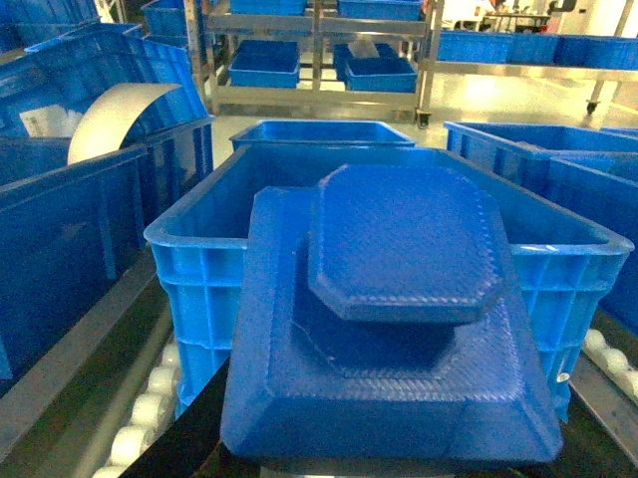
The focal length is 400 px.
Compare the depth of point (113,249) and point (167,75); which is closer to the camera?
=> point (113,249)
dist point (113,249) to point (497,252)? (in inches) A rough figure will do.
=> 21
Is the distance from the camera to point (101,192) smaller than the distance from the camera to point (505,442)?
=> No
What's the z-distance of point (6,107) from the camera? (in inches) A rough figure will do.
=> 24
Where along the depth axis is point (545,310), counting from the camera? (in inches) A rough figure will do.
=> 11
